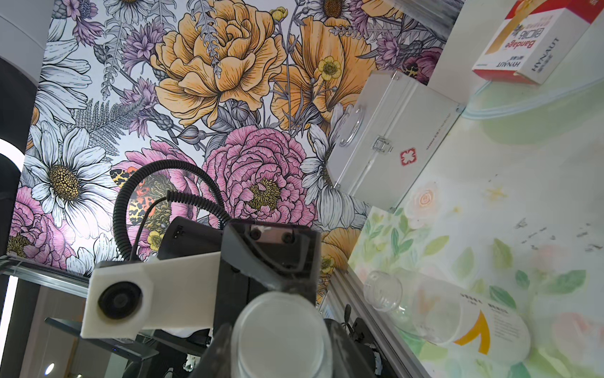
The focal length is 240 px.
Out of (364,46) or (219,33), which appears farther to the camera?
(364,46)

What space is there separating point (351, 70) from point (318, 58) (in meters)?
0.10

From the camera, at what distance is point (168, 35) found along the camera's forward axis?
59.4 cm

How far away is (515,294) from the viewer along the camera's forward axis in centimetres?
31.8

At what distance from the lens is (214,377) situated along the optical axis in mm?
64

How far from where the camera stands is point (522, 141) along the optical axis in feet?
1.26

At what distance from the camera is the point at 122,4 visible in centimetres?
56.5

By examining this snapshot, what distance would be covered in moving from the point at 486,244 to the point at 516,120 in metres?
0.19

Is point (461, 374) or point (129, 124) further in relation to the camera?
point (129, 124)

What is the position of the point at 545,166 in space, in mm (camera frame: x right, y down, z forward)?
(316, -28, 346)

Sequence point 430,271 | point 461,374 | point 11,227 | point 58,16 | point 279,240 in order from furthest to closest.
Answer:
point 11,227 → point 58,16 → point 430,271 → point 461,374 → point 279,240

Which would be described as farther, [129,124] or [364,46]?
[364,46]

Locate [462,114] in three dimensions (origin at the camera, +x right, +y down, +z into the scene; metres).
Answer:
(0.316, -0.138, 0.513)

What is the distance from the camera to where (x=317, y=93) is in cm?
68.7

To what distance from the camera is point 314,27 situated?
65.9 centimetres

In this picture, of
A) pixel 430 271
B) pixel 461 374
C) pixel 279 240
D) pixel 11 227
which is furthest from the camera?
pixel 11 227

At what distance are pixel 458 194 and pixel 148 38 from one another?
2.546 feet

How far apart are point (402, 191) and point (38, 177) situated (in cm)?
94.7

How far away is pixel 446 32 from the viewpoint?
0.71 meters

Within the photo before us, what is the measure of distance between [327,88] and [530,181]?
0.48 meters

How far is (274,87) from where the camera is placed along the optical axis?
664mm

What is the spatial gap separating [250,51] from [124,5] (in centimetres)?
32.0

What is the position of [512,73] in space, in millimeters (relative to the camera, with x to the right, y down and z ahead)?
(311, -160, 393)
